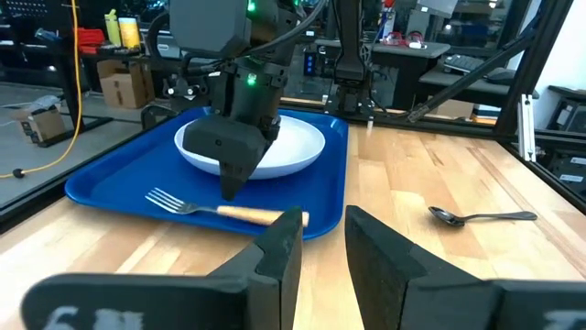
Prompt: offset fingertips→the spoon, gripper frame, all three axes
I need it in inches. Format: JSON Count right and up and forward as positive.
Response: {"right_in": 7.6, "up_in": -5.4, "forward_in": 9.2}

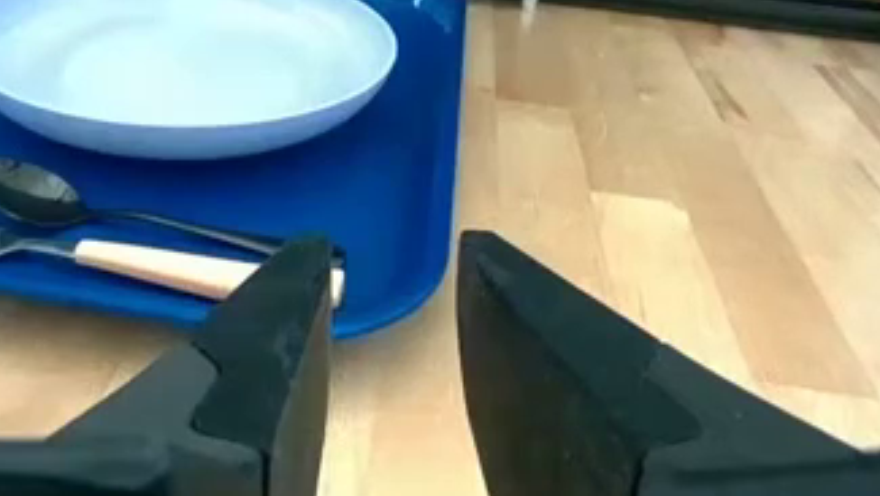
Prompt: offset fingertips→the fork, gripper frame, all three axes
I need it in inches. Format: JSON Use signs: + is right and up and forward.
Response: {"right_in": -2.2, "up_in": -4.7, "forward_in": 8.1}

